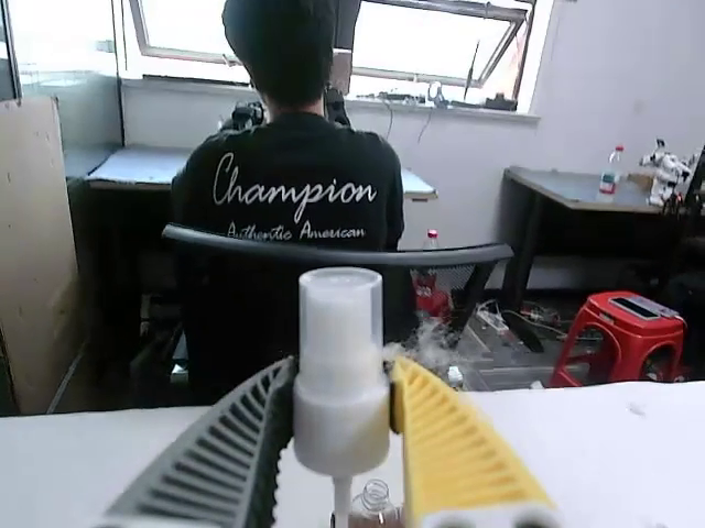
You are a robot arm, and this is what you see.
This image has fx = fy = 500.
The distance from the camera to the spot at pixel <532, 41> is 2.22 m.
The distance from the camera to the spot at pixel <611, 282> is 2.60 m.
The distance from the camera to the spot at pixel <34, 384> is 1.20 m.
